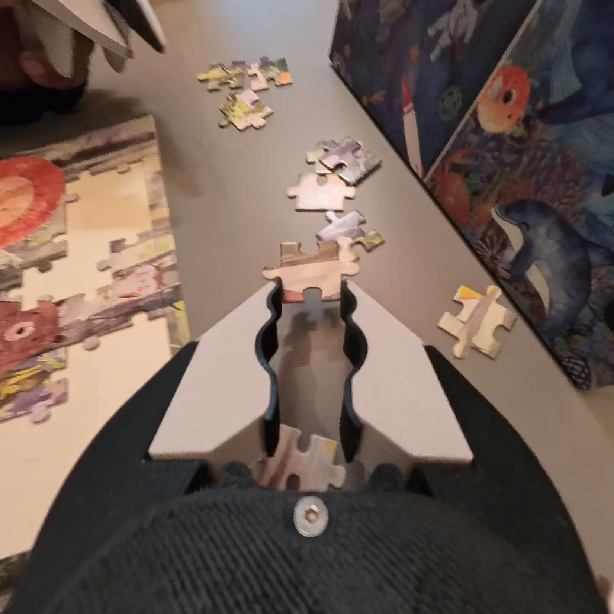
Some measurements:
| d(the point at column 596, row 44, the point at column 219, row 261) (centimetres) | 20.3 |
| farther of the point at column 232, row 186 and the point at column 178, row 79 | point at column 178, row 79 |
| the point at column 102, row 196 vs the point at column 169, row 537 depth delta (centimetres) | 18.3 |
